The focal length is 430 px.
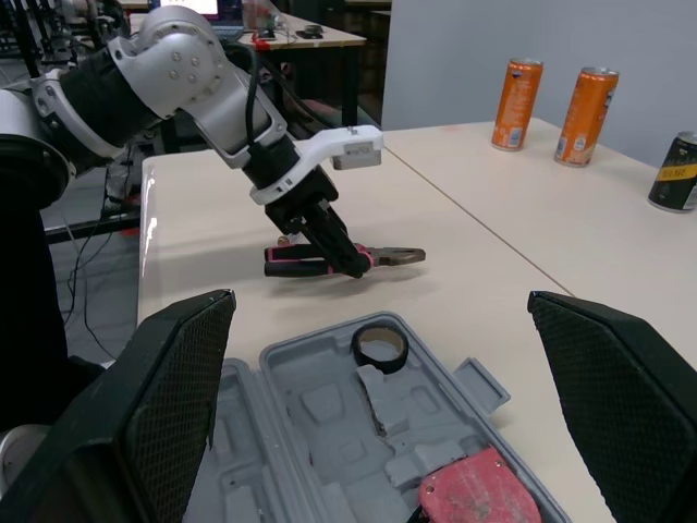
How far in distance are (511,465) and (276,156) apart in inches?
10.39

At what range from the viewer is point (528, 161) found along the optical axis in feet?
2.265

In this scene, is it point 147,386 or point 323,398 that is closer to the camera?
point 147,386

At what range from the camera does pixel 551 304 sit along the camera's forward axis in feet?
0.306

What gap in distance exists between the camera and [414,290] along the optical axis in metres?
0.407

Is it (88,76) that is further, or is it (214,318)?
(88,76)

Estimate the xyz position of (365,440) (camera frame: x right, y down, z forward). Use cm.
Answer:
(0.9, 11.2, 26.8)

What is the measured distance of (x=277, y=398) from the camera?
0.280 meters

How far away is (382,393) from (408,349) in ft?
0.154

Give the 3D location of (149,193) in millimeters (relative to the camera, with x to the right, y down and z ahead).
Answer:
(-270, -95, 569)

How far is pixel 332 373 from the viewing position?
0.313m

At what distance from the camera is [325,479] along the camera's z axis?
0.246 m

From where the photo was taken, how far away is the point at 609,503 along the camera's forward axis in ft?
0.241

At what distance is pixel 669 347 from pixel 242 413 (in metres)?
0.259

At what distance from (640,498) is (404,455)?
0.207 m

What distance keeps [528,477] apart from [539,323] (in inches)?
7.29

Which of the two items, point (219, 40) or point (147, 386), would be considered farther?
point (219, 40)

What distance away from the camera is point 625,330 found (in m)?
0.072

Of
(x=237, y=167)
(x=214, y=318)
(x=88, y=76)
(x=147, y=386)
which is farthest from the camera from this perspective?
(x=237, y=167)

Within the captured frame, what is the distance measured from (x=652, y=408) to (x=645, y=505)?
0.016 m

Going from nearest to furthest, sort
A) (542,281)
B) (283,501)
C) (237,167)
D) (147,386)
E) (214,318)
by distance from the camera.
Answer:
(147,386), (214,318), (283,501), (237,167), (542,281)

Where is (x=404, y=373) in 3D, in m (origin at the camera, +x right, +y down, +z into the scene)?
(0.039, 0.080, 0.312)

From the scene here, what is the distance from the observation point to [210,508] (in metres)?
0.231
